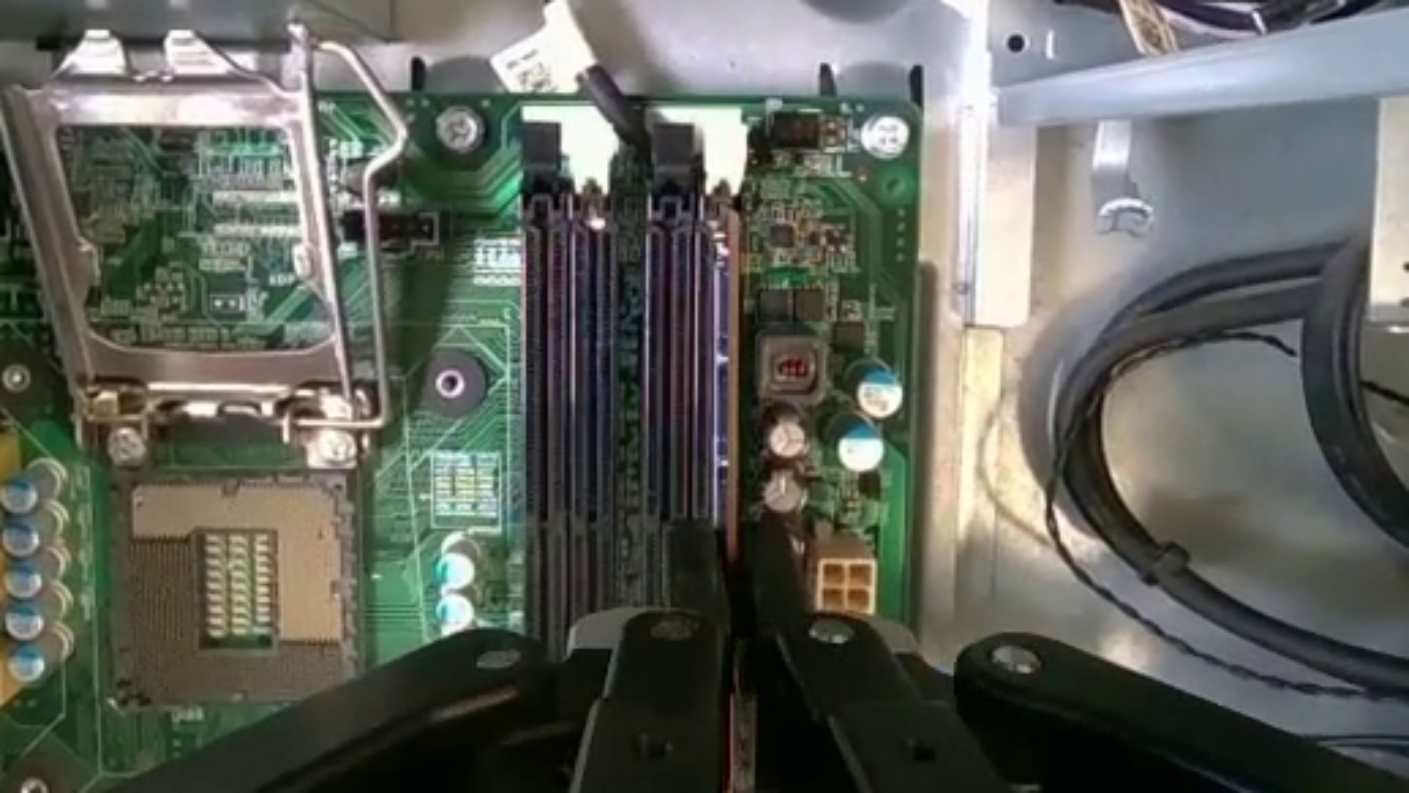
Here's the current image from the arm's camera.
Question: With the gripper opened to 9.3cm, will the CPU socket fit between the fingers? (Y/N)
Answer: Y.

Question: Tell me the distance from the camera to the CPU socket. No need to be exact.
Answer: 19cm.

